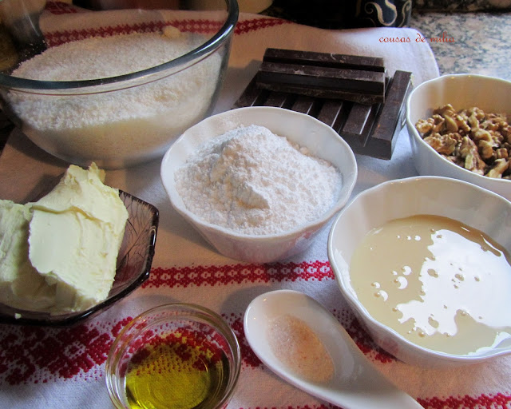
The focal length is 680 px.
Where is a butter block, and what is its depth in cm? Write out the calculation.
Location: (77, 238)
Edges: (71, 310), (84, 169)
Apparent span = sqrt((84 - 71)^2 + (310 - 169)^2) = 142 px
Real span: about 8.0 cm
Depth = focal length * real span / apparent span = 680 * 8.0 / 142 = 38.3 cm
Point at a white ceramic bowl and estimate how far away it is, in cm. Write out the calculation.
Location: (278, 126)
Edges: (172, 203), (353, 153)
Apparent span = sqrt((353 - 172)^2 + (203 - 153)^2) = 188 px
Real span: about 12.4 cm
Depth = focal length * real span / apparent span = 680 * 12.4 / 188 = 44.9 cm
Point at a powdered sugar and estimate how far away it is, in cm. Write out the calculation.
Location: (256, 182)
Edges: (175, 177), (339, 188)
Apparent span = sqrt((339 - 175)^2 + (188 - 177)^2) = 164 px
Real span: about 10.3 cm
Depth = focal length * real span / apparent span = 680 * 10.3 / 164 = 42.7 cm
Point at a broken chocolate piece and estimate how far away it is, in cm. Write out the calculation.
Location: (346, 113)
Edges: (239, 97), (402, 123)
Apparent span = sqrt((402 - 239)^2 + (123 - 97)^2) = 165 px
Real span: about 12.2 cm
Depth = focal length * real span / apparent span = 680 * 12.2 / 165 = 50.3 cm
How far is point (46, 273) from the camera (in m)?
0.36
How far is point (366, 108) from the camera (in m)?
0.51
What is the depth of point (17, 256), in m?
0.38
